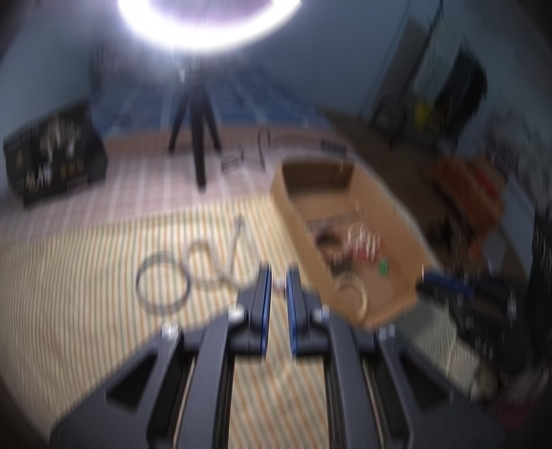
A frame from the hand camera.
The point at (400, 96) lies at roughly 53.4 inches from the camera.
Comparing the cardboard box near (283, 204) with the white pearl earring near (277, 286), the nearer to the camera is the white pearl earring.
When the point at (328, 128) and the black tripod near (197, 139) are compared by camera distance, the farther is the point at (328, 128).
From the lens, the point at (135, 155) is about 13.6 inches away.
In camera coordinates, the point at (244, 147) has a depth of 17.0 inches.
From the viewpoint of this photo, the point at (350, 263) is 11.5 inches away.
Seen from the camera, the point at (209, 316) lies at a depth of 8.2 inches.
